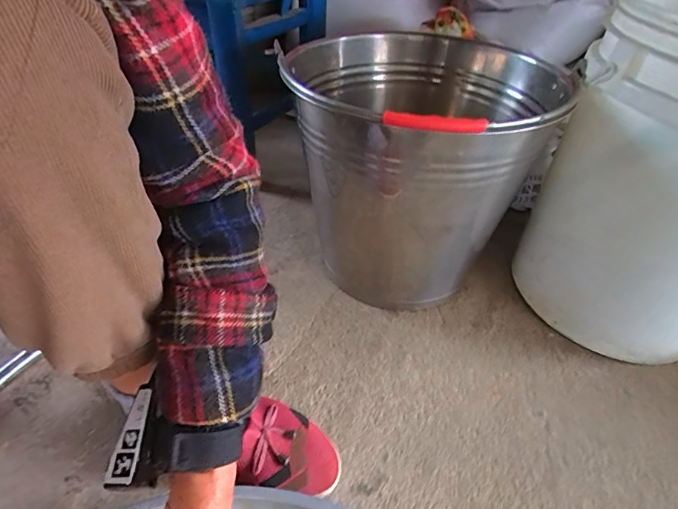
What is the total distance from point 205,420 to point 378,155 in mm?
297

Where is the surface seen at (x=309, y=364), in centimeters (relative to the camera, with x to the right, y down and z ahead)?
(-3.8, 14.3, 55.5)

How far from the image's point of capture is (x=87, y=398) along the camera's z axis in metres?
0.511

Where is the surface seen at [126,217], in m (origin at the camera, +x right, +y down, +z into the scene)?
(-0.113, -0.020, 0.228)

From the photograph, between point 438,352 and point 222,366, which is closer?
point 222,366

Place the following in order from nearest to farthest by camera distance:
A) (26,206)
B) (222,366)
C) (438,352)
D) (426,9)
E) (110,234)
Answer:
(26,206) → (110,234) → (222,366) → (438,352) → (426,9)

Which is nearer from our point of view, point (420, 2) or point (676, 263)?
point (676, 263)

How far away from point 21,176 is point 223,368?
165mm

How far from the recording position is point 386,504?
43.9 centimetres

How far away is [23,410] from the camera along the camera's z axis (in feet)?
1.623

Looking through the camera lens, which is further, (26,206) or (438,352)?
(438,352)

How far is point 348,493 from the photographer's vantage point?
446mm

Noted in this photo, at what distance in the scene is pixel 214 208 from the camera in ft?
0.960

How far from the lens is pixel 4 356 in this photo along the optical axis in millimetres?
546

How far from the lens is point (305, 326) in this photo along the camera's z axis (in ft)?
1.975

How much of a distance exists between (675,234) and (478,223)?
19.8 centimetres

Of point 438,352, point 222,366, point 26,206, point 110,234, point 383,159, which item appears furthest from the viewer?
point 438,352

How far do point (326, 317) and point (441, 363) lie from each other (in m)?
0.170

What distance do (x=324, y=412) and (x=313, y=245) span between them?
0.983 ft

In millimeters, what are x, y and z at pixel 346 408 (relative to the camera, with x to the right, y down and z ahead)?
(8, 184, 511)

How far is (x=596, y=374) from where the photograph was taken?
557mm

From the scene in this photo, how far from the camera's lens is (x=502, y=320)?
24.29 inches

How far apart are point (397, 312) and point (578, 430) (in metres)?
0.259
